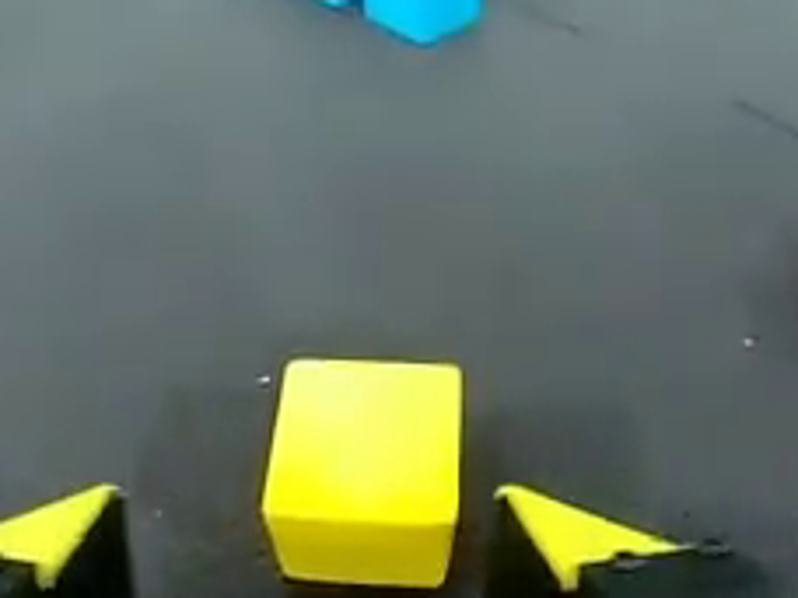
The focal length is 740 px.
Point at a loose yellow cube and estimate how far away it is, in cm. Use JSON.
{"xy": [365, 463], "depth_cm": 10.7}
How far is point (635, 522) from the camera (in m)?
0.125
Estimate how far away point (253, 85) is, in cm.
23.6
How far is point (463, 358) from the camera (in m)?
0.157
